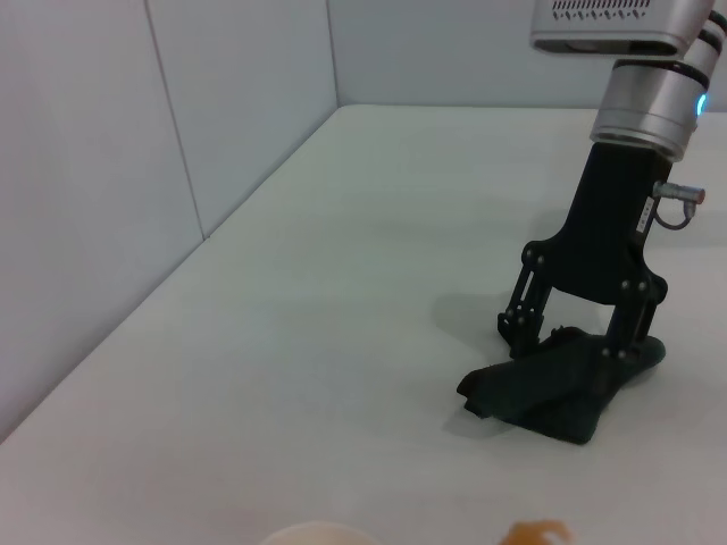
In terms of distance from the camera, does the wall at (138, 170) exceed the rag at (545, 397)? Yes or no? Yes
The spot at pixel (140, 124) and the spot at pixel (440, 135): which one is nearer to the camera? The spot at pixel (140, 124)
The spot at pixel (536, 417) or the spot at pixel (234, 232), farther from camera? The spot at pixel (234, 232)
Looking at this photo, what's the depth of the spot at pixel (604, 325)? 53.2 cm
the depth at the spot at pixel (715, 166)? 73.7 cm
The spot at pixel (440, 141) — depth? 85.7 cm
